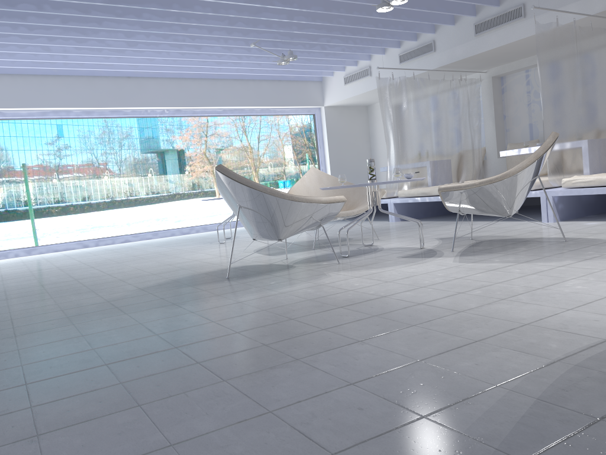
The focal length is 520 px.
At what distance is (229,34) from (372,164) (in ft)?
10.6

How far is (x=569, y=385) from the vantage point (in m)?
1.28

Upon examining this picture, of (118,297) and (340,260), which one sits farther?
(340,260)

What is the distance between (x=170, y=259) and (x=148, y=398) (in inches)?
142

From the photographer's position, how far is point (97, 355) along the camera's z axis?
77.3 inches

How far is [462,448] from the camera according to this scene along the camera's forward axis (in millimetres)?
1035

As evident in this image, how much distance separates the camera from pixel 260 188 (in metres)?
3.34

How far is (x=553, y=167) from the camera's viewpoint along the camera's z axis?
16.0 ft

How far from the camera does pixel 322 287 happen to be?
2.84m

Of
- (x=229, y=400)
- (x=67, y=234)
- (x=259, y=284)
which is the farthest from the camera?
(x=67, y=234)

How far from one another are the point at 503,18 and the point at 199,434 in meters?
6.34

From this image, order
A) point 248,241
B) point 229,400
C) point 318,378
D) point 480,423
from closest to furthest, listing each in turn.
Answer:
point 480,423 → point 229,400 → point 318,378 → point 248,241

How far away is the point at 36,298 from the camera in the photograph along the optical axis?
3.44 m

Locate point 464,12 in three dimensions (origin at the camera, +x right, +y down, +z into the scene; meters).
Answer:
(1.97, -2.63, 6.41)

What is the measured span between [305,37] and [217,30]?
1.24m

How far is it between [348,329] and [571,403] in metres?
0.89

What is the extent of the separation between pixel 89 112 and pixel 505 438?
777cm

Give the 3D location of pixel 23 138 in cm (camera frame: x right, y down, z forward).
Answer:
(-462, -147, 867)

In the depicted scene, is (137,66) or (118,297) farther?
(137,66)

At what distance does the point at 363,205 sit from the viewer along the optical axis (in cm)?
491

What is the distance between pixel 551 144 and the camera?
351 centimetres

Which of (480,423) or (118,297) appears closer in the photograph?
(480,423)

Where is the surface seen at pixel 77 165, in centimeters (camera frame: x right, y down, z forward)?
(-390, -107, 910)
